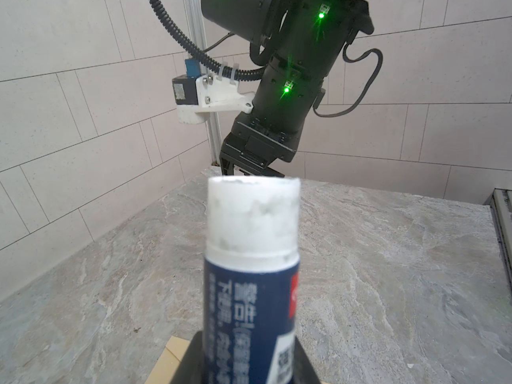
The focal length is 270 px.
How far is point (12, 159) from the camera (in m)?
0.491
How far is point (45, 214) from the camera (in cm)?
54.6
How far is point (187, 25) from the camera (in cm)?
75.3
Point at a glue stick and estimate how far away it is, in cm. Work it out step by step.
Location: (251, 240)
Edges: (204, 294), (296, 296)
Apparent span = √((296 - 204)² + (296 - 294)²) = 92 px
Physical span ≈ 2.1 cm
Depth = focal length · physical span / apparent span = 270 · 2.1 / 92 = 6.2 cm
